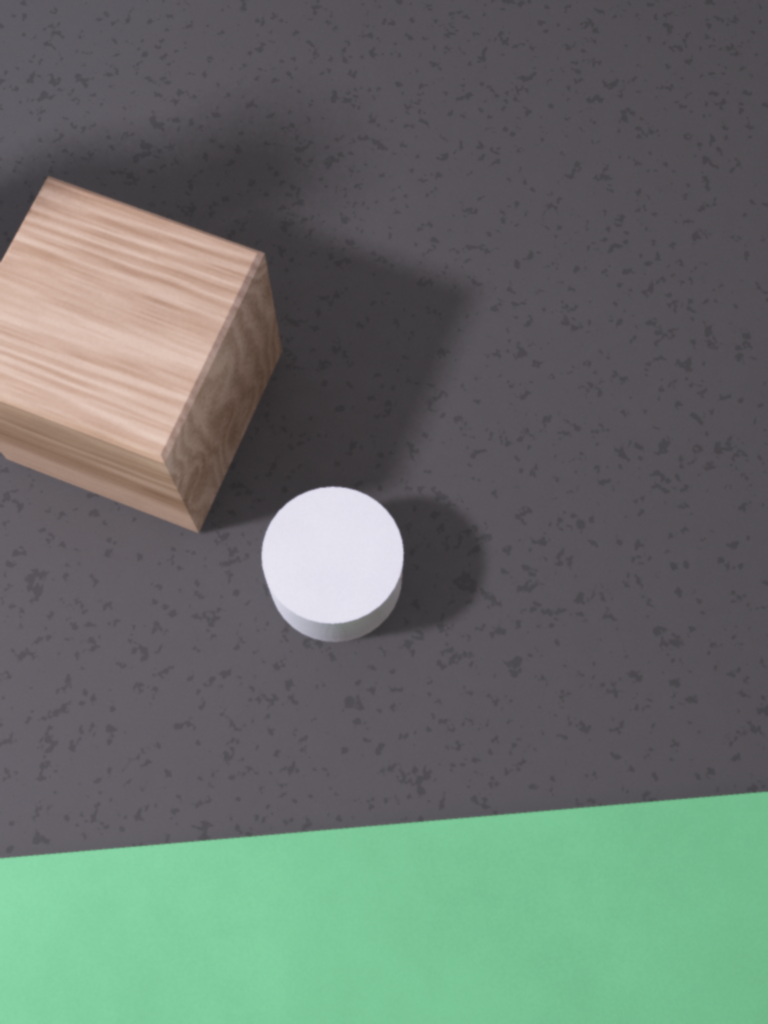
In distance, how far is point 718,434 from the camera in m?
0.36

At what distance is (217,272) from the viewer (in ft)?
1.00

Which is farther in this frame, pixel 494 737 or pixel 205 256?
pixel 494 737

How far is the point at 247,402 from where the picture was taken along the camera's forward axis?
1.136 ft

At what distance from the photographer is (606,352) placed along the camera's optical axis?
36.5 centimetres

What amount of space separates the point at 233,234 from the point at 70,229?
3.01 inches

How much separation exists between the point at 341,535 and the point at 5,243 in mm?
146

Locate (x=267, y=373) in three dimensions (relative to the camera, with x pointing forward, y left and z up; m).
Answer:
(0.356, 0.034, 0.040)

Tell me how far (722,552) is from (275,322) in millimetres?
141

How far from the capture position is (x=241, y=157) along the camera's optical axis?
385 millimetres

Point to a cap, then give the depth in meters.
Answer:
[333, 563], 0.321 meters

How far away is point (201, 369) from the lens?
0.977ft

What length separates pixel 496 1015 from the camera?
308 mm

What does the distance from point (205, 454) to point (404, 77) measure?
0.15 metres

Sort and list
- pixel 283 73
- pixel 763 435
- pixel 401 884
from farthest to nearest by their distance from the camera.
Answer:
pixel 283 73 → pixel 763 435 → pixel 401 884

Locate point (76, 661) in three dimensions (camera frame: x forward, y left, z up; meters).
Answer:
(0.337, 0.084, -0.041)

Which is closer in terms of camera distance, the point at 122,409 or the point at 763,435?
the point at 122,409

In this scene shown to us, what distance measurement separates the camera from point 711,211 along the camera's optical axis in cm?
38.0
